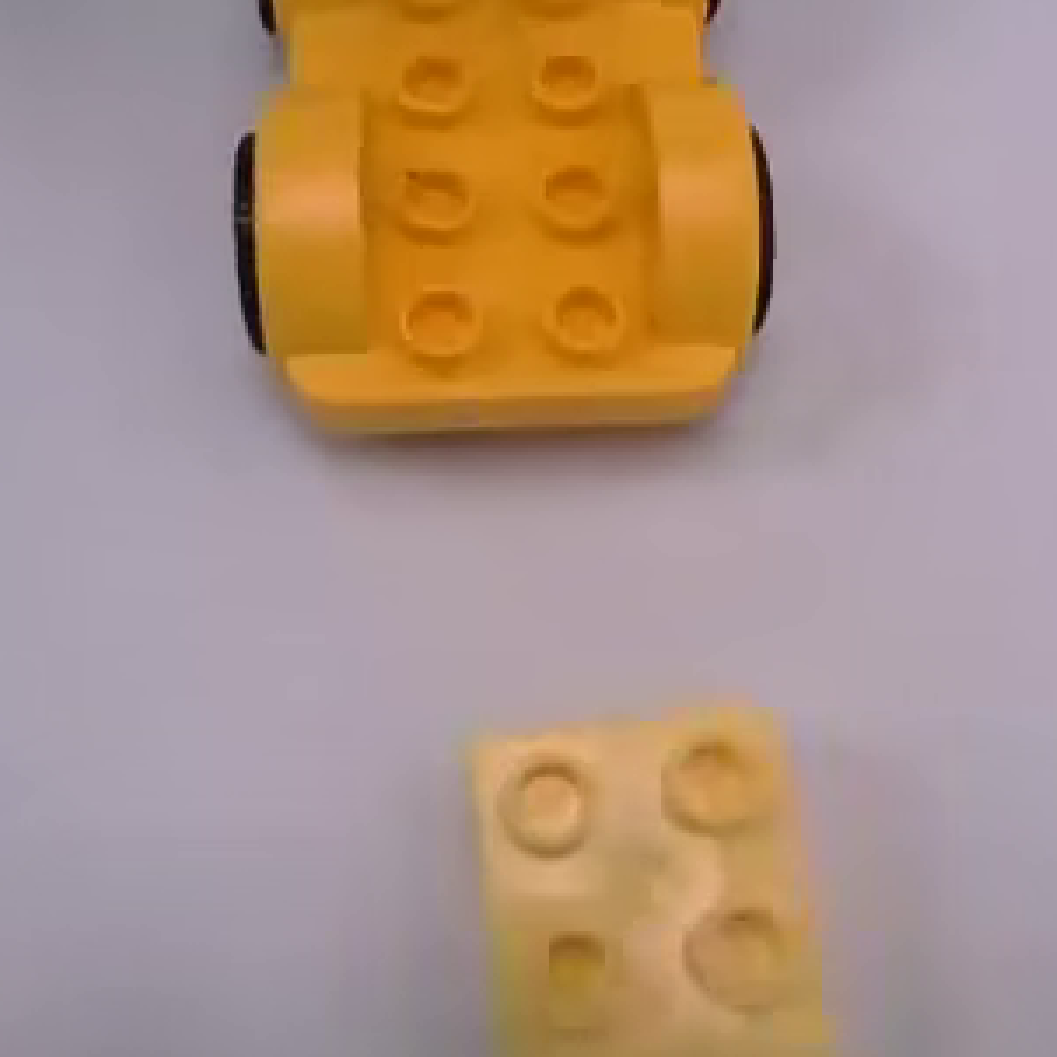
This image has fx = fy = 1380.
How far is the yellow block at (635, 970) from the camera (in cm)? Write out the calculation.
Actual size ≈ 3.1 cm
Opposite edges: (491, 990), (817, 947)
Size in the image = √((817 - 491)² + (990 - 947)²) = 329 px
Depth = focal length × actual size / size in the image = 1380 × 3.1 / 329 = 13.0 cm
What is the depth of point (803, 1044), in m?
0.13
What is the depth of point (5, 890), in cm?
14.8
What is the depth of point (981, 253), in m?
0.18
